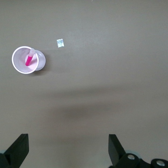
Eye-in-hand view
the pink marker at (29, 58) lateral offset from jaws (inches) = left by 6.1
